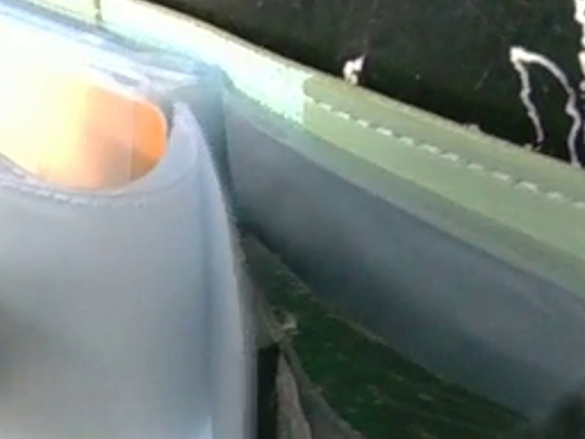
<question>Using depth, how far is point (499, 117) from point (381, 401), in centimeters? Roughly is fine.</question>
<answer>About 4 centimeters.</answer>
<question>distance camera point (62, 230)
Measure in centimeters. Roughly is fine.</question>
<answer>About 12 centimeters.</answer>
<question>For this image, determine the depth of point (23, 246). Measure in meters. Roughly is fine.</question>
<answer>About 0.12 meters.</answer>
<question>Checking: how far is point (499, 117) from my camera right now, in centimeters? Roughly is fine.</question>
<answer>About 11 centimeters.</answer>
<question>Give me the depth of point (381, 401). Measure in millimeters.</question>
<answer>About 82 millimeters.</answer>
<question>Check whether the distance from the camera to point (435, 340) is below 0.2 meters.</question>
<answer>Yes.</answer>
